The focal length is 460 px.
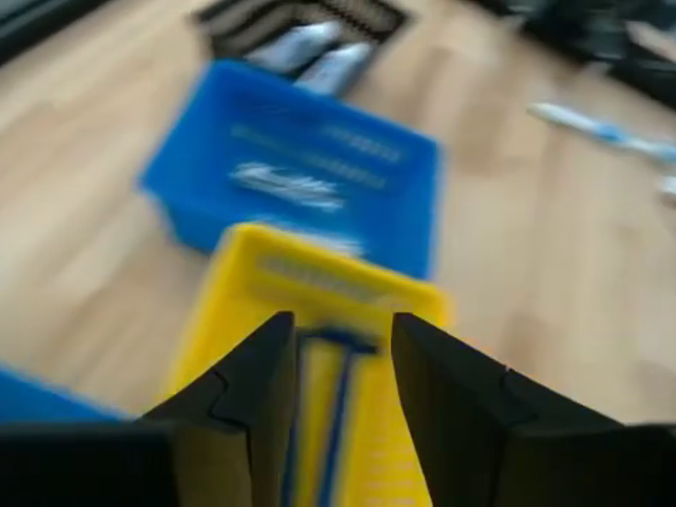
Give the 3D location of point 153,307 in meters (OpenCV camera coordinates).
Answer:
(-0.101, 0.029, 0.241)

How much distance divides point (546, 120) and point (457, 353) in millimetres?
436

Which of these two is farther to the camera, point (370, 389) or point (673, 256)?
point (673, 256)

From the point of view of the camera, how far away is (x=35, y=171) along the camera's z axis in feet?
0.850

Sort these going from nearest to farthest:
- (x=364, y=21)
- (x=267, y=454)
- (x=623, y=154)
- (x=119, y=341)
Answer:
1. (x=267, y=454)
2. (x=119, y=341)
3. (x=364, y=21)
4. (x=623, y=154)

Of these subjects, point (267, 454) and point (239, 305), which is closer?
point (267, 454)

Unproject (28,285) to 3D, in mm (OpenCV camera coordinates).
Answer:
(-161, 17, 225)

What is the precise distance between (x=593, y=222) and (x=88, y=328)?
38.6cm

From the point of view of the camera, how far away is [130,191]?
27.3 cm

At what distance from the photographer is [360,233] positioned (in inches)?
12.22

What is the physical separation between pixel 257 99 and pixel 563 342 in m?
0.259

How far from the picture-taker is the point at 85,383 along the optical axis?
211 millimetres

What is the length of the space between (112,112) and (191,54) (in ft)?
0.292

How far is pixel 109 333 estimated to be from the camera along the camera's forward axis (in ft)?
0.743

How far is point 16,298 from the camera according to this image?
22.0 centimetres

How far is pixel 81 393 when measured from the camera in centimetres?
20.9

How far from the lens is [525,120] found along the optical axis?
1.449 ft

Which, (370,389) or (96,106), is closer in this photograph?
(370,389)

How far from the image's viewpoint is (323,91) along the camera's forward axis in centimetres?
31.6

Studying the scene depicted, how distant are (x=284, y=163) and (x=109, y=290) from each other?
0.471 feet

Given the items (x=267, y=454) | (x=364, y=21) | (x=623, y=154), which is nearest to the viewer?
(x=267, y=454)

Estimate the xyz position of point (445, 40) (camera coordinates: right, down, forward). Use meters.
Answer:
(0.108, -0.217, 0.473)

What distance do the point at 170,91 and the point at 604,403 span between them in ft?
1.193
